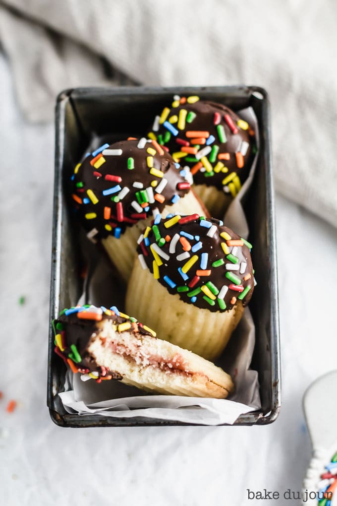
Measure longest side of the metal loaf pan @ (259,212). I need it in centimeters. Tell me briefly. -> Lengthwise, the metal loaf pan @ (259,212) comes in at around 13.9 cm.
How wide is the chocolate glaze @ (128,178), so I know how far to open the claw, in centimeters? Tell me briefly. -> Edge to edge, the chocolate glaze @ (128,178) spans 4.0 cm.
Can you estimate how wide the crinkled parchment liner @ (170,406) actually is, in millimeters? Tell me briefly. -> To fit around the crinkled parchment liner @ (170,406), the fingers should spread 77 mm.
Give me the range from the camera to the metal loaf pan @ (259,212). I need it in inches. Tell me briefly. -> Seen from the camera, the metal loaf pan @ (259,212) lies at a depth of 13.2 in.
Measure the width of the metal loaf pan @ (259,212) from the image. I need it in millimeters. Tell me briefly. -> A gripper closing on the metal loaf pan @ (259,212) needs an opening of about 90 mm.
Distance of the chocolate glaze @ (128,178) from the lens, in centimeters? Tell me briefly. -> The distance between the lens and the chocolate glaze @ (128,178) is 31.5 cm.
